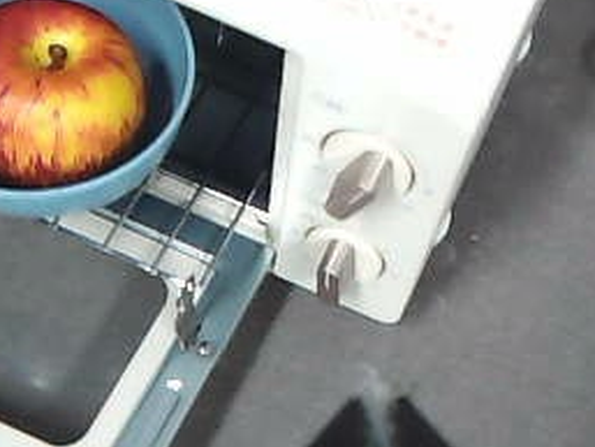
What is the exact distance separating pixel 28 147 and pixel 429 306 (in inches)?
8.88

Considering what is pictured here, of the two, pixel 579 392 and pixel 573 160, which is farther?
pixel 573 160

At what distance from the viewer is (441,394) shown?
0.506 meters

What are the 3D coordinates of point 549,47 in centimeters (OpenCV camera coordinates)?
(15.1, -10.5, 61.4)

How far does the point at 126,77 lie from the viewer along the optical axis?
401mm

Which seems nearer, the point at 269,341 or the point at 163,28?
the point at 163,28

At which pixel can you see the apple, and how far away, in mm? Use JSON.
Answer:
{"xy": [49, 86], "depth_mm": 388}

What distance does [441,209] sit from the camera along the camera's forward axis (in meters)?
0.390

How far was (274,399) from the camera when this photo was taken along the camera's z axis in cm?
49.9

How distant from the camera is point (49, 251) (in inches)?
20.72

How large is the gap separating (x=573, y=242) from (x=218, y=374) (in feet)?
0.662

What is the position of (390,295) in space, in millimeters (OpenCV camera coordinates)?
(42, 32, 467)

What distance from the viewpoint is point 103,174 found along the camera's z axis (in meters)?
0.407

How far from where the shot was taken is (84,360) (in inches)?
19.75

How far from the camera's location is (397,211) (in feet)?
1.319

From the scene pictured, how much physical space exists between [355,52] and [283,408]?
21.5cm

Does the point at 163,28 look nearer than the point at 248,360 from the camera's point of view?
Yes

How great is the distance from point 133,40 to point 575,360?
0.268m
